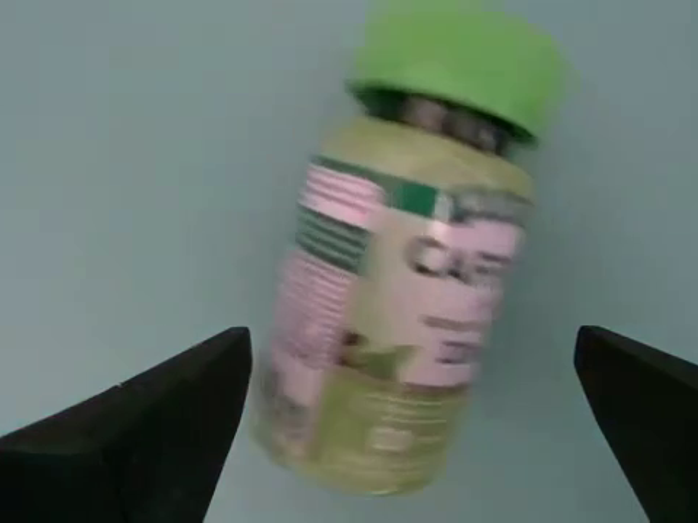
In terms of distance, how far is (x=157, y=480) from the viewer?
70mm

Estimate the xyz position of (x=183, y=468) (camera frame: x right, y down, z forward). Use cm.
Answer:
(-2.7, 3.4, 7.7)

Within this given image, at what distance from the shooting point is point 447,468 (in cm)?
14.5

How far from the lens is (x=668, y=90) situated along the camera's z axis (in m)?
0.12

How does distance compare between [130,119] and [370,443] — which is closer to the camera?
[370,443]

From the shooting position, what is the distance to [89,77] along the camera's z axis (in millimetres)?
151

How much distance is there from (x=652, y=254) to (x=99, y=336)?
0.17 meters

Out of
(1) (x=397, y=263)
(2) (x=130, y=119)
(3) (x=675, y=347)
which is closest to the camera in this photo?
(1) (x=397, y=263)

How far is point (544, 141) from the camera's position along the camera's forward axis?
0.422 feet

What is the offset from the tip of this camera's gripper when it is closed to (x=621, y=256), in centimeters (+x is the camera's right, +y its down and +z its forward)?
(6.2, -2.0, 2.0)

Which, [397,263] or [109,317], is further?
[109,317]

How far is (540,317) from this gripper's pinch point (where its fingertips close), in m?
0.05

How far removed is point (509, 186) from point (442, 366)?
0.130ft

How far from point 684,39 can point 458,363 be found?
106 millimetres

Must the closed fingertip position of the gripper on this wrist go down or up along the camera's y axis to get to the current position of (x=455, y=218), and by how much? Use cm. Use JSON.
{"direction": "up", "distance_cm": 2.7}

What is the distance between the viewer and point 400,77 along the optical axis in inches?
3.68

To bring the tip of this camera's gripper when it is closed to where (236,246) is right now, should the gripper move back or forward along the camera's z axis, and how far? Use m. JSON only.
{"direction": "forward", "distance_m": 0.040}

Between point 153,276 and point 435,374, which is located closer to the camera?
point 435,374

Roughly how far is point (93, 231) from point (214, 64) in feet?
0.22

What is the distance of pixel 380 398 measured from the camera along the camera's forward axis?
9.6cm

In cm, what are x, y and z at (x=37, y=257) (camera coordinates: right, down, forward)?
(-10.5, -0.1, 16.2)

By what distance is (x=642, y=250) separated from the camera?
5.03 inches

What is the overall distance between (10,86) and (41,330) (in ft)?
0.27

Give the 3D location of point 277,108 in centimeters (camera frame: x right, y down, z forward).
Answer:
(-2.1, -4.6, 14.1)

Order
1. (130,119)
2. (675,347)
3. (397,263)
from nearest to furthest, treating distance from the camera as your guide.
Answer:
1. (397,263)
2. (675,347)
3. (130,119)

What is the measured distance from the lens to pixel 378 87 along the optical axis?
99mm

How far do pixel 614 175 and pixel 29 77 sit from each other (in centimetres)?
18.1
